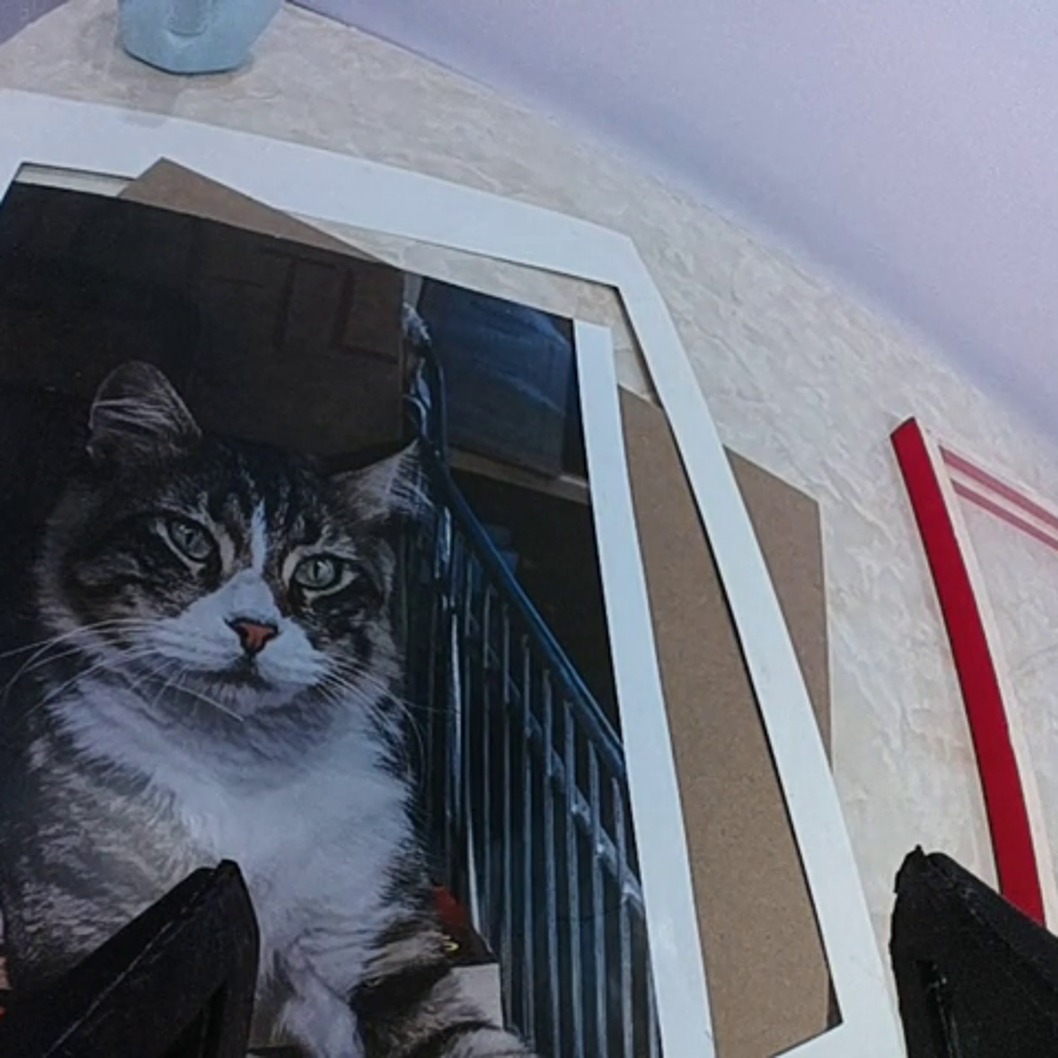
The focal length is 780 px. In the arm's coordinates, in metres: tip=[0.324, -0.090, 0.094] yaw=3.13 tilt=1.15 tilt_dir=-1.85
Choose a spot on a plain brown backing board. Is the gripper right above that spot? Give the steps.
Plain brown backing board: pixel (765, 964)
Spot straight below the gripper: (383, 954)
Offset right in the picture ≈ 0.112 m
Offset up in the picture ≈ -0.002 m
Picture right, in the arm's axes = (cos(yaw), sin(yaw)) = (cos(3.13), sin(3.13)) = (-1.000, 0.012)
Picture up, in the arm's axes = (-sin(yaw), cos(yaw)) = (-0.012, -1.000)
Move = offset right × picture right + offset up × picture up = 0.112 × (-1.000, 0.012) + (-0.002) × (-0.012, -1.000) = (-0.112, 0.003) m
Target = tip + move = (0.324, -0.090) + (-0.112, 0.003) = (0.212, -0.087) m
Length of the move = √((-0.112)² + 0.003²) = 0.112 m
Lined up (within 0.02 m)? 0.112 ≥ 0.02, so no
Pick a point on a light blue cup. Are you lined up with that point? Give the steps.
Light blue cup: pixel (173, 34)
Spot straight below the gripper: (383, 954)
Offset right in the picture ≈ -0.150 m
Offset up in the picture ≈ 0.304 m
Picture right, in the arm's axes = (cos(yaw), sin(yaw)) = (cos(3.13), sin(3.13)) = (-1.000, 0.012)
Picture up, in the arm's axes = (-sin(yaw), cos(yaw)) = (-0.012, -1.000)
Move = offset right × picture right + offset up × picture up = -0.150 × (-1.000, 0.012) + 0.304 × (-0.012, -1.000) = (0.146, -0.306) m
Target = tip + move = (0.324, -0.090) + (0.146, -0.306) = (0.470, -0.396) m
Length of the move = √(0.146² + (-0.306)²) = 0.339 m
Lined up (within 0.02 m)? 0.339 ≥ 0.02, so no
